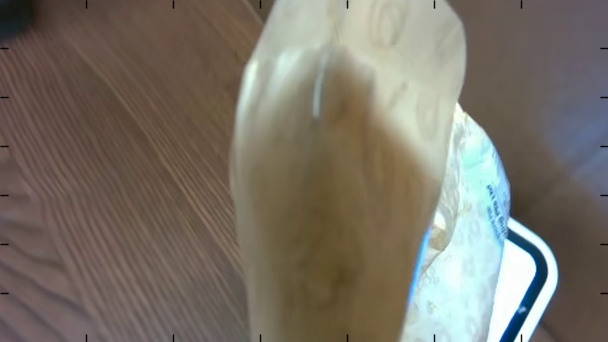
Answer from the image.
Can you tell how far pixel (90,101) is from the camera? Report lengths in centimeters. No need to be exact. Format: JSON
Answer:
{"estimate_cm": 35}
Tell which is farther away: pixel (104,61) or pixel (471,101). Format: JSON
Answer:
{"estimate": "pixel (104,61)"}
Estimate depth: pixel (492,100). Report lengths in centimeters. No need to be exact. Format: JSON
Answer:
{"estimate_cm": 25}
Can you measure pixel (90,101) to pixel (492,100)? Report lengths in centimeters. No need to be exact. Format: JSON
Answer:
{"estimate_cm": 32}
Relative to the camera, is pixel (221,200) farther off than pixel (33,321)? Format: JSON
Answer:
{"estimate": true}
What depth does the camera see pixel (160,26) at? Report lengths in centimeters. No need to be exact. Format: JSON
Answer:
{"estimate_cm": 41}
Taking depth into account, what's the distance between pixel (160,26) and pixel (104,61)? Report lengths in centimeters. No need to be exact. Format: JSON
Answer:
{"estimate_cm": 7}
